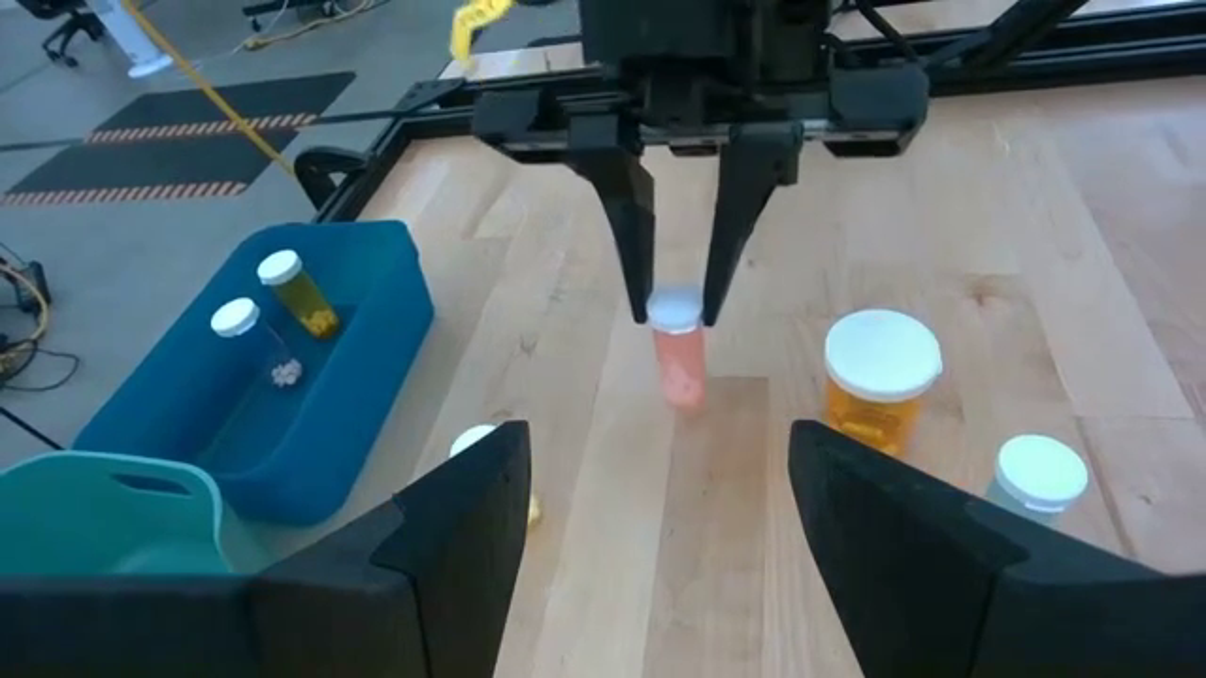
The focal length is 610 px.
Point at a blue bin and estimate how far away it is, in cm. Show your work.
Location: (215, 435)
Opposite edges: (187, 310), (391, 408)
Size in the image = √((391 − 187)² + (408 − 310)²) = 226 px
Actual size ≈ 13.8 cm
Distance from the camera = focal length × actual size / size in the image = 610 × 13.8 / 226 = 37.2 cm
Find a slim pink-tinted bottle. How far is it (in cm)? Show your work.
Location: (675, 302)
Opposite edges: (656, 349), (703, 347)
Size in the image = √((703 − 656)² + (349 − 347)²) = 47 px
Actual size ≈ 2.1 cm
Distance from the camera = focal length × actual size / size in the image = 610 × 2.1 / 47 = 27.3 cm
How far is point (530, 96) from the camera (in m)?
0.257
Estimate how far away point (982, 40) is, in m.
0.448
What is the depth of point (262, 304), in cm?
41.1
